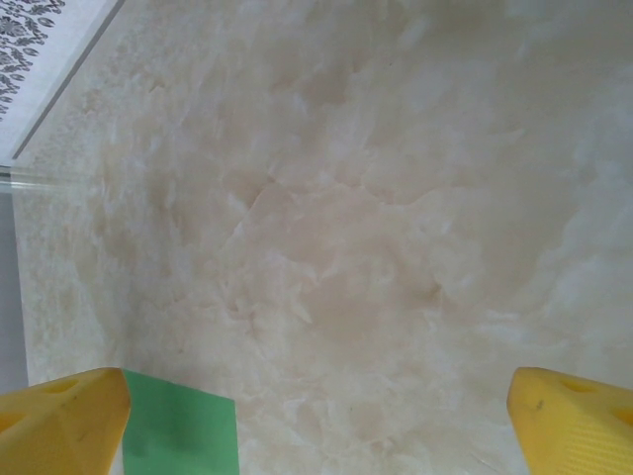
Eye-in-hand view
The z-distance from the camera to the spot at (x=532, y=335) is 162 mm.
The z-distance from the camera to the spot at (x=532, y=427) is 85 mm.
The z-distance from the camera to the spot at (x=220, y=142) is 295 mm.
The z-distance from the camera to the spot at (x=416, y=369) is 195 mm.
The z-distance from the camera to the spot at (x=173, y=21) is 336 mm.
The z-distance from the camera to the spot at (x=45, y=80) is 508 mm.
